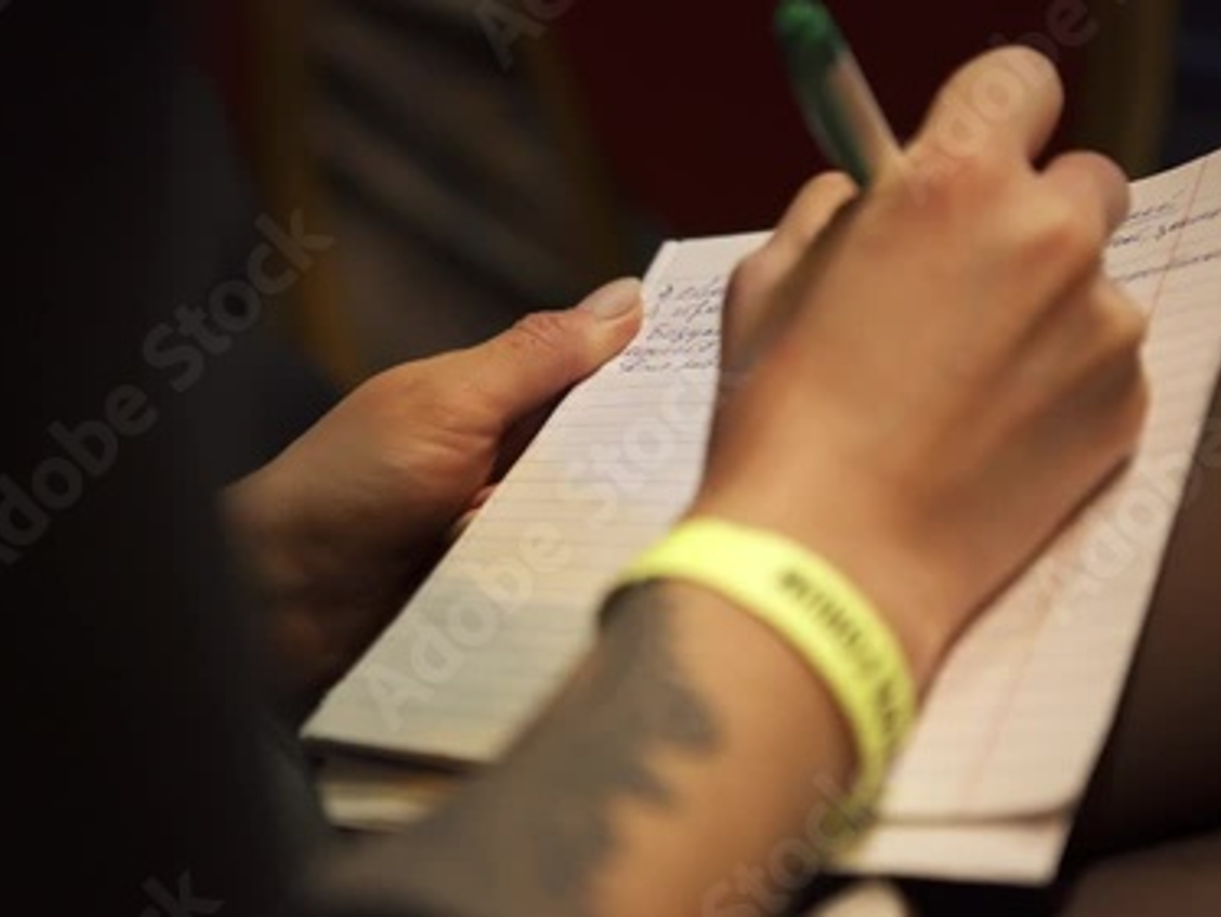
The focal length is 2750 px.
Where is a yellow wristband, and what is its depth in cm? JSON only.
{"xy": [804, 628], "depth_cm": 47.8}
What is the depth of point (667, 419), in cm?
61.5
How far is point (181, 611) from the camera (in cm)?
39.3
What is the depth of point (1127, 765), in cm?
60.4
